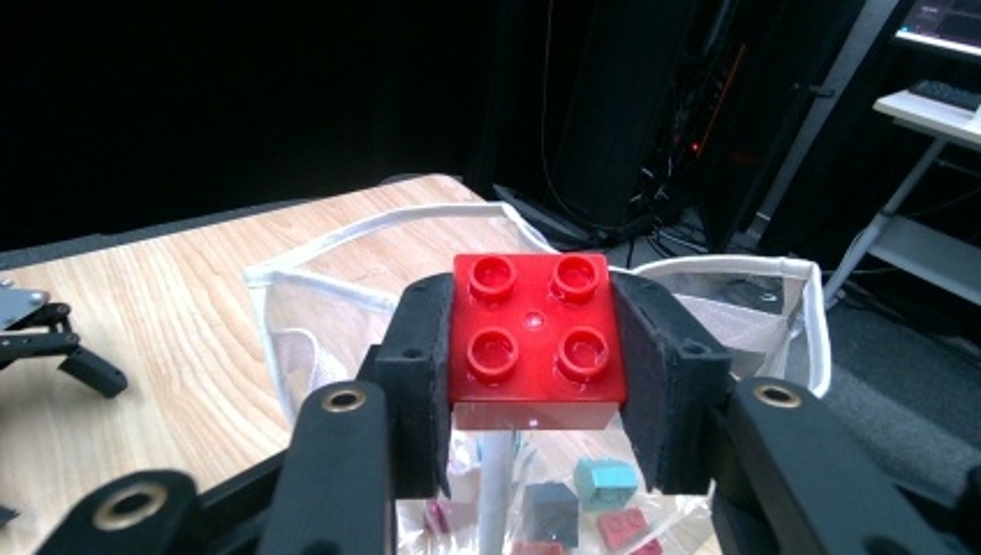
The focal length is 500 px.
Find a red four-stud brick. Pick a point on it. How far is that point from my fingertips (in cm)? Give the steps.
Where the fingertips would meet: at (529, 316), depth ~ 11.2 cm
Red four-stud brick: at (535, 331), depth ~ 9.8 cm
Forward = object depth - fingertip depth = 9.8 - 11.2 = -1.4 cm
Right of the fingertips ~ 0.0 cm
Down from the fingertips ~ 0.2 cm
Distance = sqrt(forward**2 + right**2 + down**2) = sqrt((-1.4)**2 + 0.0**2 + 0.2**2) = 1.4 cm
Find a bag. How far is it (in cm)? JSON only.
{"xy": [348, 313], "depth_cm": 24.7}
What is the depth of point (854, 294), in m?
1.884
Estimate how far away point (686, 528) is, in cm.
34.6
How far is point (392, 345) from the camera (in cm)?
7.6
